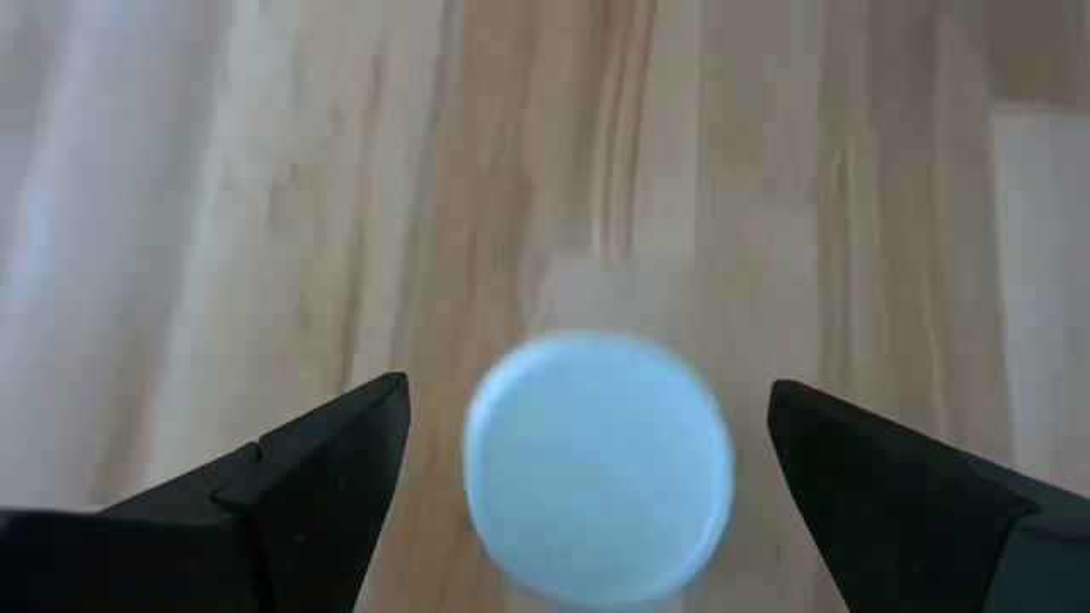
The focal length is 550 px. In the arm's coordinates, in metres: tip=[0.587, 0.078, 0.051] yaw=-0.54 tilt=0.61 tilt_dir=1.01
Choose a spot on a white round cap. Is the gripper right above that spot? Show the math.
White round cap: pixel (600, 450)
Spot straight below the gripper: (599, 407)
Gap right in the picture ≈ -0.004 m
Gap up in the picture ≈ -0.009 m
Picture right, in the arm's axes = (cos(yaw), sin(yaw)) = (cos(-0.54), sin(-0.54)) = (0.858, -0.514)
Picture up, in the arm's axes = (-sin(yaw), cos(yaw)) = (0.514, 0.858)
Move = gap right × picture right + gap up × picture up = -0.004 × (0.858, -0.514) + (-0.009) × (0.514, 0.858) = (-0.008, -0.006) m
Goal = tip + move = (0.587, 0.078) + (-0.008, -0.006) = (0.579, 0.072) m
Distance to move = √((-0.008)² + (-0.006)²) = 0.010 m
Lined up (within 0.02 m)? 0.010 < 0.02, so yes
